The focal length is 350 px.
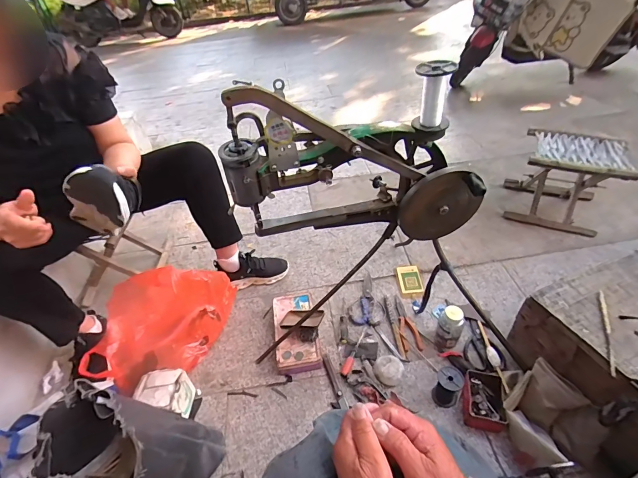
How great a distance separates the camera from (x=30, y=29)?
2.124ft

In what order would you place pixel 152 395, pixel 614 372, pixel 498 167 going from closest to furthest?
1. pixel 614 372
2. pixel 152 395
3. pixel 498 167

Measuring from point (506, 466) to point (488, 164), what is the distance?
2.972ft

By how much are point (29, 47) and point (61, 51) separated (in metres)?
0.063

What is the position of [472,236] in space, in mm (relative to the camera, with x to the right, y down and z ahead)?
(472, -6, 1062)

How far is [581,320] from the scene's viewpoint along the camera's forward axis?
66.2 cm

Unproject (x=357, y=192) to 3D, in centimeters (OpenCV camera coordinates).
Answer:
(14.7, -17.7, 130.7)

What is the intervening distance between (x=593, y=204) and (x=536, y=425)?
2.113ft

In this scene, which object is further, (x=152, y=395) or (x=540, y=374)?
(x=152, y=395)

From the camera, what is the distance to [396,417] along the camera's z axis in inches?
14.28

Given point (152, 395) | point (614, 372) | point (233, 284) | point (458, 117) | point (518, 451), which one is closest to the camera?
point (614, 372)

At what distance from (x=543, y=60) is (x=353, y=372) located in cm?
155.3

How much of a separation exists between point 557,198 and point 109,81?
4.074 feet

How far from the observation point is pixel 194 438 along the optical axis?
28.08 inches

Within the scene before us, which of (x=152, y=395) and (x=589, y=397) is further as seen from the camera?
(x=152, y=395)

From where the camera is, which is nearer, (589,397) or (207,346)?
(589,397)

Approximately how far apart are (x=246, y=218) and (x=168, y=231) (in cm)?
29.8

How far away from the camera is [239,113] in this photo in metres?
0.490

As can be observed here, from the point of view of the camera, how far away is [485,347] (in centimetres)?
85.0

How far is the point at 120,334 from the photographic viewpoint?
2.931 feet

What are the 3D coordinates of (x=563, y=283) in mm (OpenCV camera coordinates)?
(501, 92, 707)

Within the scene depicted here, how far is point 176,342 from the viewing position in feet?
2.887

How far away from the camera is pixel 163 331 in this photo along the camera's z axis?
2.948 ft
